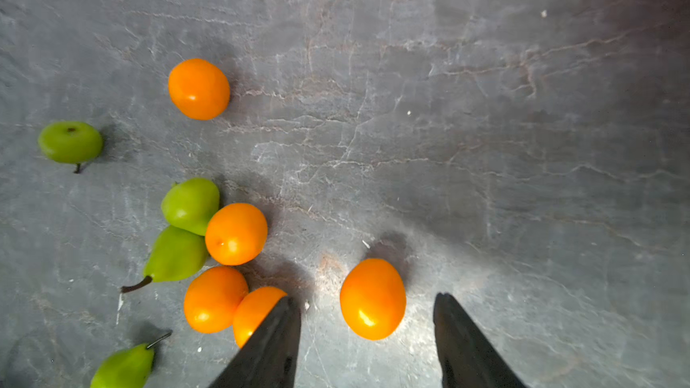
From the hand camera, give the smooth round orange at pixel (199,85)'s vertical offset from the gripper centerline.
52 mm up
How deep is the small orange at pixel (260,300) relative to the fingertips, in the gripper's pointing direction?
37 mm
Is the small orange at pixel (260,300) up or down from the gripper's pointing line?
Down
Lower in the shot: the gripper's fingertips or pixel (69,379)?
Pixel (69,379)
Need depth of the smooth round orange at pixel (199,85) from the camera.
152 mm
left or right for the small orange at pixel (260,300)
Left
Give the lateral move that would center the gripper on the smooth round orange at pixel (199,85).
92 mm left
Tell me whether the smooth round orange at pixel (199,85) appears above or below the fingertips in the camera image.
Above
